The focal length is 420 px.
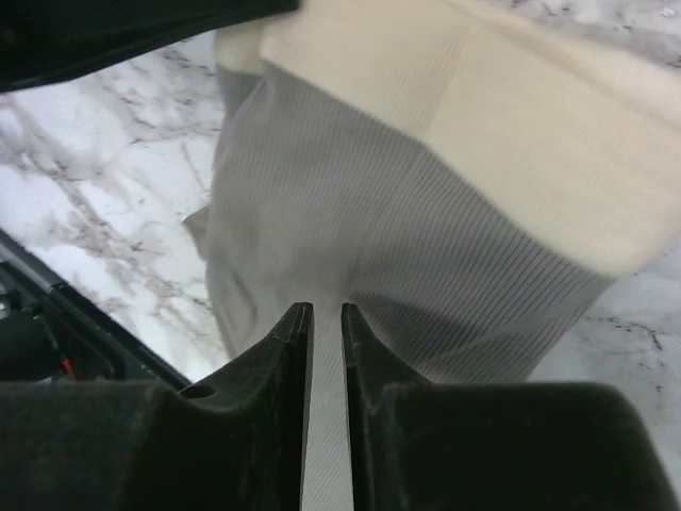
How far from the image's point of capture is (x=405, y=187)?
13.1 cm

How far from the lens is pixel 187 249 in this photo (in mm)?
229

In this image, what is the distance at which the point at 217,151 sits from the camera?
0.555 feet

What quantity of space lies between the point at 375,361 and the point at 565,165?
2.64 inches

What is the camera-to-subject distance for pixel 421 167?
0.127 m

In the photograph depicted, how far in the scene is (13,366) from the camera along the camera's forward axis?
32.7 cm

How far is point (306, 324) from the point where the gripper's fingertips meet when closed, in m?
0.025

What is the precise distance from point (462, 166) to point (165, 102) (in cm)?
15.6

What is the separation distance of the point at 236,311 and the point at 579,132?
153 millimetres

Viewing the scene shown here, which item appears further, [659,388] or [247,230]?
[247,230]

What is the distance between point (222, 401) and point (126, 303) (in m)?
0.261

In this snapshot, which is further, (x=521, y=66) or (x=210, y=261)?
(x=210, y=261)

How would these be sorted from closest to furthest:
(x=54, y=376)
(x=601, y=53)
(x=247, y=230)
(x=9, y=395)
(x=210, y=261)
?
(x=9, y=395)
(x=601, y=53)
(x=247, y=230)
(x=210, y=261)
(x=54, y=376)

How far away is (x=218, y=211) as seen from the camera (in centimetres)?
17.8

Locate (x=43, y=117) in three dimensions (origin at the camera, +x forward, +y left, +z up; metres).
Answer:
(0.276, 0.201, 0.094)

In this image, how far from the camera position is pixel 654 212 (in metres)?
0.095

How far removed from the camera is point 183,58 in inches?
7.36

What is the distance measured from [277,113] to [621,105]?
0.102m

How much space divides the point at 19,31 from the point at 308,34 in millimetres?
73

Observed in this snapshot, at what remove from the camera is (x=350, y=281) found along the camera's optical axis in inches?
6.08

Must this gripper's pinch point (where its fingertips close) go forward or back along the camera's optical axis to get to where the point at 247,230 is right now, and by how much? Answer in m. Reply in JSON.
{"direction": "forward", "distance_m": 0.023}

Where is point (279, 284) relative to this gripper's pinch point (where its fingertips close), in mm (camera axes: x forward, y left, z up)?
(24, 21, 9)

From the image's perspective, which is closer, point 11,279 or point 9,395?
point 9,395

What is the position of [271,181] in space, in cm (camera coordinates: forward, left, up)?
(15.7, 2.7, 2.9)

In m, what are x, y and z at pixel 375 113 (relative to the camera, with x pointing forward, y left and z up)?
(0.128, -0.010, 0.045)

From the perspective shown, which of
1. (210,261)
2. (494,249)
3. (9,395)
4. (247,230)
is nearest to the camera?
(9,395)

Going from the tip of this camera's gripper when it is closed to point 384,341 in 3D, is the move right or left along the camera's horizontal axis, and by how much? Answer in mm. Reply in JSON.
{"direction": "right", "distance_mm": 21}
